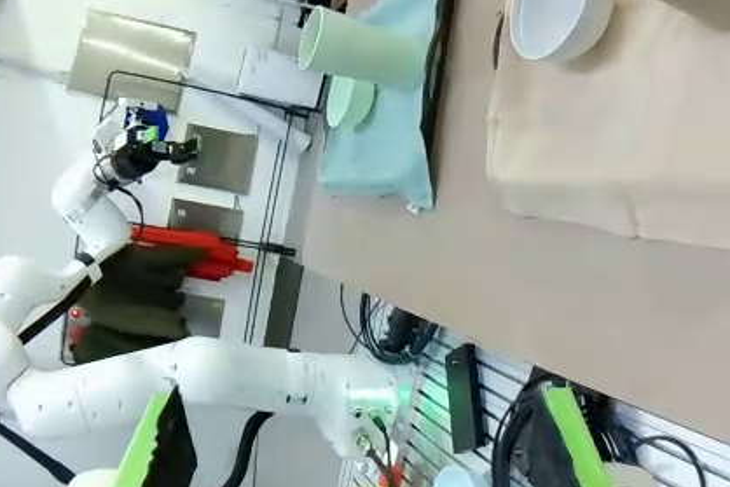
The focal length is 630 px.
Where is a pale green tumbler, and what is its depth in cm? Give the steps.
Pixel: (339, 44)
Edge pixels: (356, 77), (370, 25)
Apparent size = √((370 − 356)² + (77 − 25)²) = 54 px
Actual size ≈ 7.2 cm
Depth = focal length × actual size / apparent size = 630 × 7.2 / 54 = 84.0 cm
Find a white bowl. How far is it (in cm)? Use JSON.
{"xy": [561, 0], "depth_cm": 53.3}
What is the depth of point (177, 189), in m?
4.237
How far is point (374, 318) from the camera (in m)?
1.134
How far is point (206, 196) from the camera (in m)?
4.315
